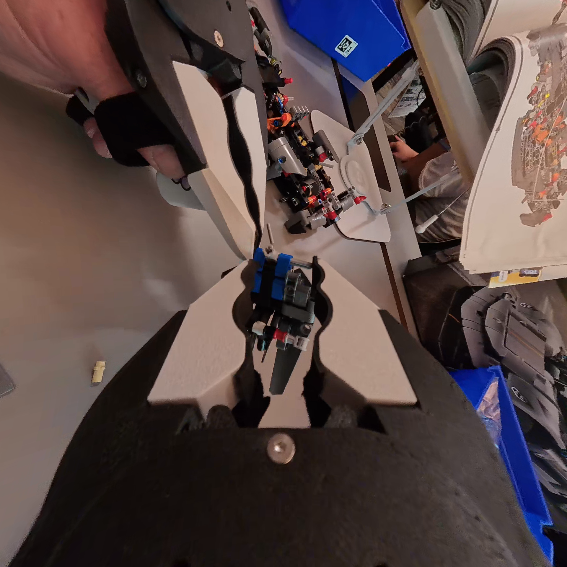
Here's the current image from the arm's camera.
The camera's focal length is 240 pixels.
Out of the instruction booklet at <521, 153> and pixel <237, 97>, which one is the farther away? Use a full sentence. From the camera's viewpoint, the farther of the instruction booklet at <521, 153> and pixel <237, 97> is the instruction booklet at <521, 153>.
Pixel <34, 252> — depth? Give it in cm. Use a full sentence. Seen from the camera, pixel <34, 252> lies at a depth of 15 centimeters.
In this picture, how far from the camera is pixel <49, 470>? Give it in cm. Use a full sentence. The distance between the camera and pixel <49, 470> comes out to 13 centimeters.
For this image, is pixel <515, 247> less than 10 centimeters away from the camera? No
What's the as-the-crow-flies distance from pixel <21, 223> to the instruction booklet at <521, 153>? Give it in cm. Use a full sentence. The distance from pixel <21, 223> to the instruction booklet at <521, 153> is 43 centimeters.
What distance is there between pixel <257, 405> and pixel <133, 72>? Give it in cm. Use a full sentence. From pixel <257, 405> to pixel <133, 72> it is 22 centimeters.
